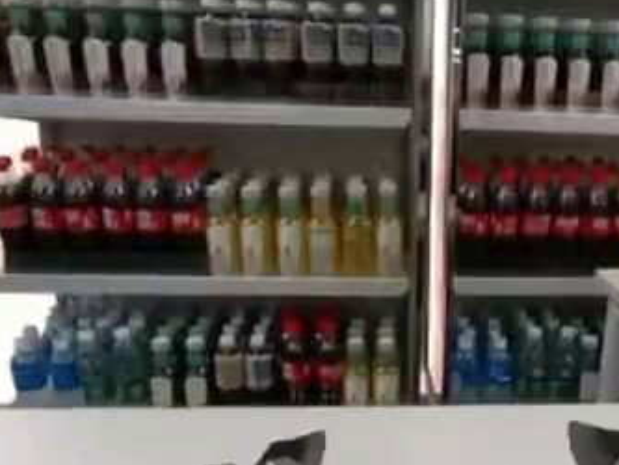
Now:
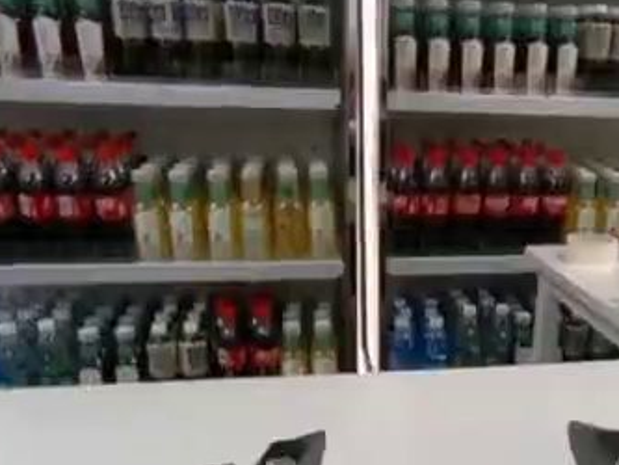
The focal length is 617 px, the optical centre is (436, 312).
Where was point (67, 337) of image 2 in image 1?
[141, 346]
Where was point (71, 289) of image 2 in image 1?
[147, 299]
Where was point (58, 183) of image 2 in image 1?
[139, 197]
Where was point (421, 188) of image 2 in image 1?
[489, 207]
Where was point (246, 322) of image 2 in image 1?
[311, 337]
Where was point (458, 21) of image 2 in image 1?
[532, 39]
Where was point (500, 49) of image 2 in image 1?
[575, 66]
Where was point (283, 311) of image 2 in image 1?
[347, 327]
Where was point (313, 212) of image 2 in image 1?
[380, 229]
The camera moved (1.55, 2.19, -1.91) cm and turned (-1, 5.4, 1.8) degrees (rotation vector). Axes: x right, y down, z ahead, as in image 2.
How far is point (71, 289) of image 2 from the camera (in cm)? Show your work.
In image 1: (147, 299)
Lens distortion: small
Without the rotation = (147, 299) rotated by (1, -5.4, -1.8) degrees = (72, 298)
Disparity in y = 298 − 289 = 9 px, too small to triangulate
Estimated depth ≈ 147.3 cm
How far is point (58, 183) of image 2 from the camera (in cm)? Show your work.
In image 1: (139, 197)
Lens distortion: small
Without the rotation = (139, 197) rotated by (1, -5.4, -1.8) degrees = (59, 190)
Disparity in y = 190 − 183 = 7 px, too small to triangulate
Estimated depth ≈ 122.9 cm
